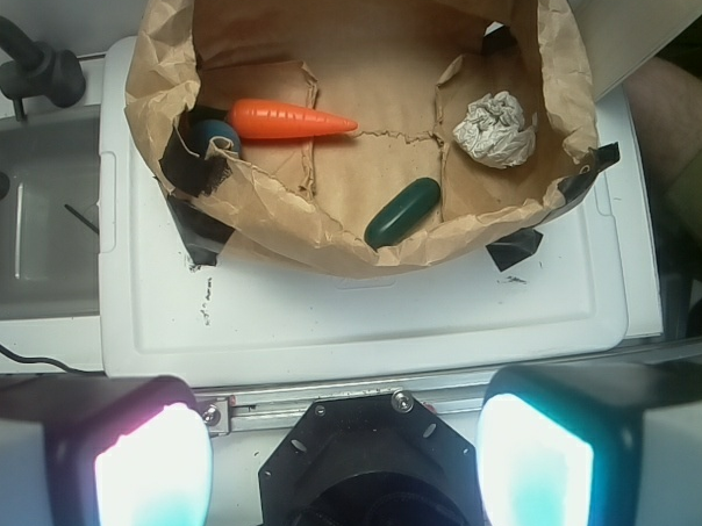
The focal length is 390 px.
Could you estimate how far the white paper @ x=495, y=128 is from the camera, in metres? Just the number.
0.281
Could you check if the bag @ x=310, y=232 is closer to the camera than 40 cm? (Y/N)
Y.
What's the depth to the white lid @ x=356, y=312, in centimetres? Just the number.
29.6
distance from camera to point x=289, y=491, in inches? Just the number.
10.0
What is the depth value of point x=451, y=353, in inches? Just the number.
11.6
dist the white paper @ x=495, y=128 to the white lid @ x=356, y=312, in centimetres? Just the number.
17.0
